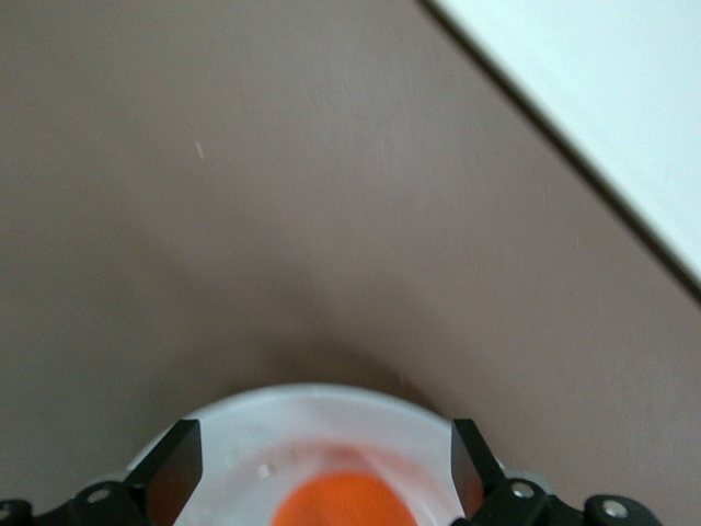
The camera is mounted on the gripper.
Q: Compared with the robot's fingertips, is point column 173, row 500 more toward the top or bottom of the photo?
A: bottom
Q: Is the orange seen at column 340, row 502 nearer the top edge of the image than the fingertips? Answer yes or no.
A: no
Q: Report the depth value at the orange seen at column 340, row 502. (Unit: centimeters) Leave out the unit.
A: 22.1
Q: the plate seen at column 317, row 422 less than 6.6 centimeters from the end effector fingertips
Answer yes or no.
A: yes
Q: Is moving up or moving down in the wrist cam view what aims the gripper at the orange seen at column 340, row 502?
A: down
